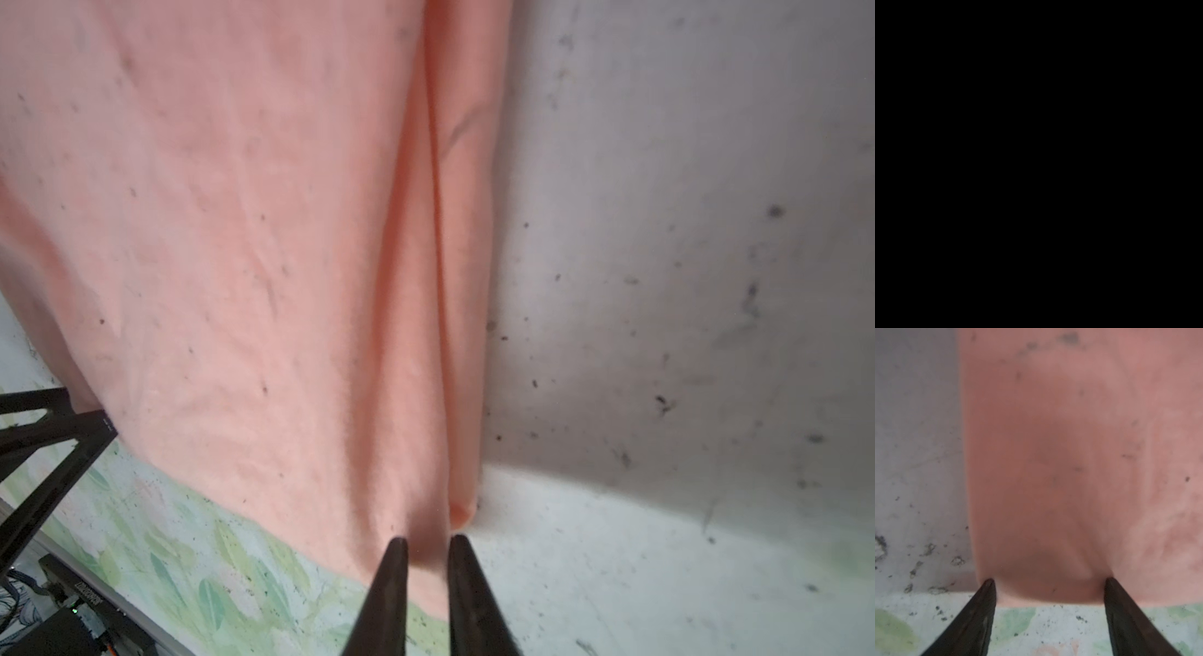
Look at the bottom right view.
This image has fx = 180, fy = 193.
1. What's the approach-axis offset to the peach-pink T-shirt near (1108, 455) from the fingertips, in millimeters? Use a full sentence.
In the gripper's forward direction, the gap from the tips to the peach-pink T-shirt near (1108, 455) measures 18 mm.
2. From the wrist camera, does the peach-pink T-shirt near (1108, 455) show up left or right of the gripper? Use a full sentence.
Horizontally, the peach-pink T-shirt near (1108, 455) is offset from the gripper to the right.
